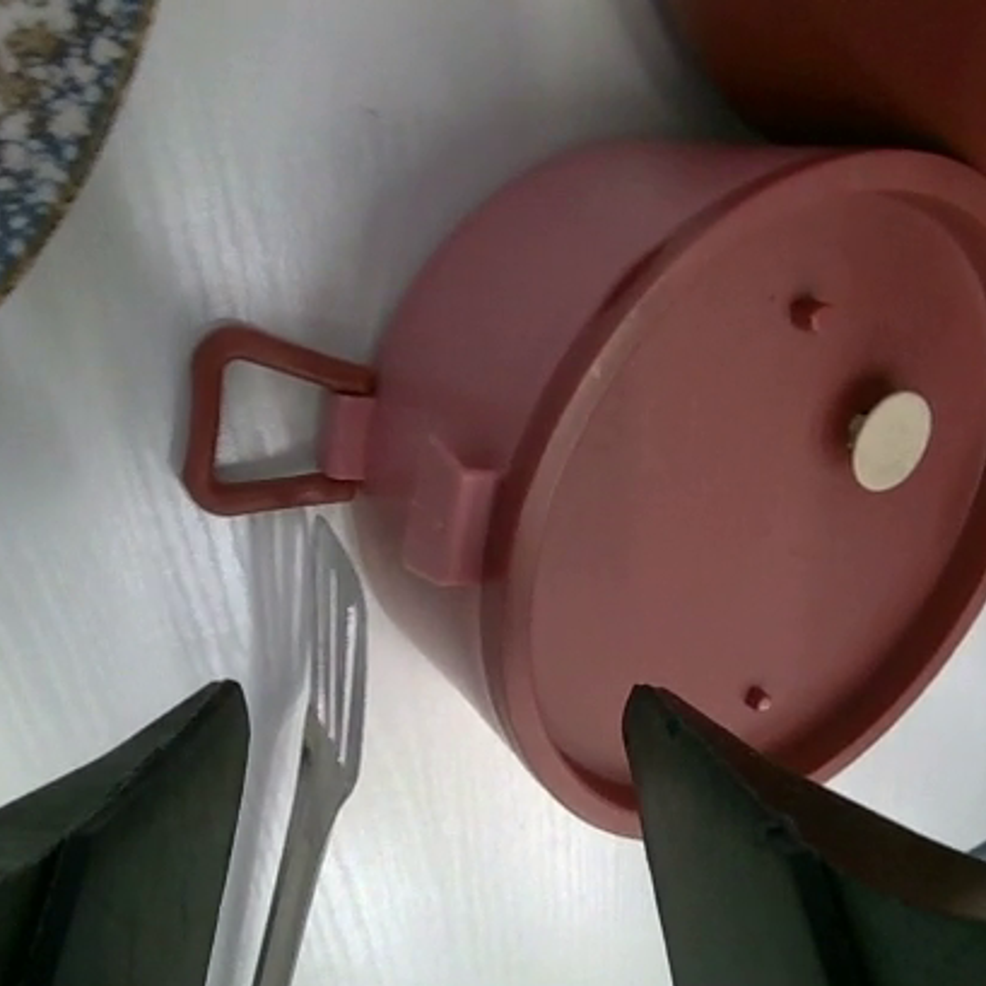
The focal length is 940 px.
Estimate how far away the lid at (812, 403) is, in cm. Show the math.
Actual size ≈ 13.7 cm
Endpoints: (602, 825), (934, 161)
Size in pixels = √((934 - 602)² + (825 - 161)²) = 742 px
Depth = focal length × actual size / size in pixels = 940 × 13.7 / 742 = 17.4 cm
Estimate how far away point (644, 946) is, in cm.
35.1
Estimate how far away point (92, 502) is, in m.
0.188
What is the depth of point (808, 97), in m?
0.180
